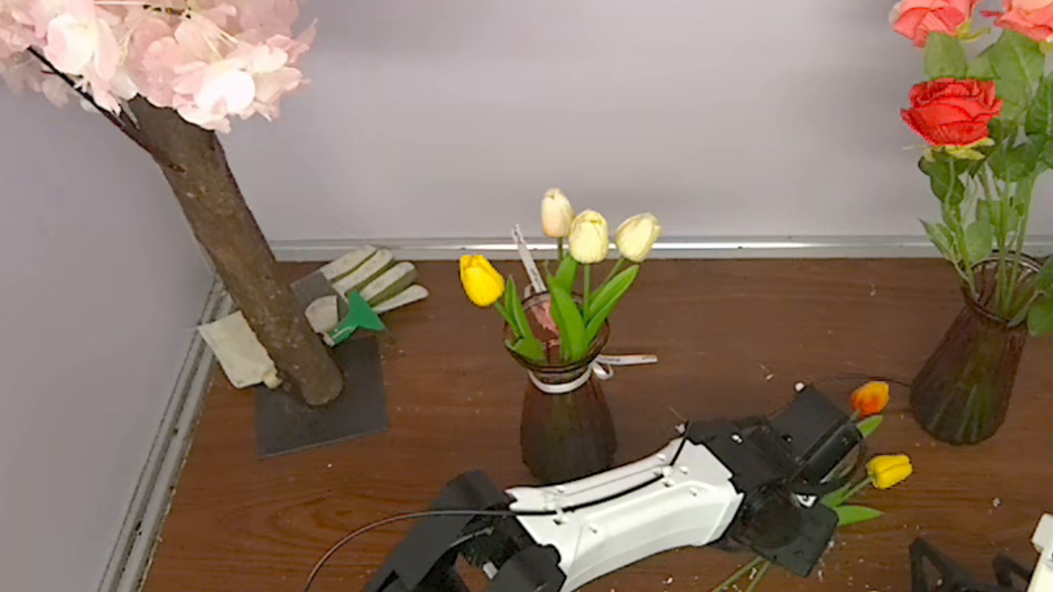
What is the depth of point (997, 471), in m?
1.022
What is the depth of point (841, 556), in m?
0.958
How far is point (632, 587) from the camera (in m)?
0.937
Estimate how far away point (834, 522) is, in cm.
82.6
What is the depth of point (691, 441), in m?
0.676
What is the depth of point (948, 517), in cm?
98.8
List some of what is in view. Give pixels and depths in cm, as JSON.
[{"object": "right purple glass vase", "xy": [962, 387], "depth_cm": 97.8}]
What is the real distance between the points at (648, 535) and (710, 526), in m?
0.069
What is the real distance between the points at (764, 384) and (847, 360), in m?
0.104
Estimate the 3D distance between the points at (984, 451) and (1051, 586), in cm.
32.2
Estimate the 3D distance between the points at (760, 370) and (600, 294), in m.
0.319
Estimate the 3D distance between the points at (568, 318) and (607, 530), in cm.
31.3
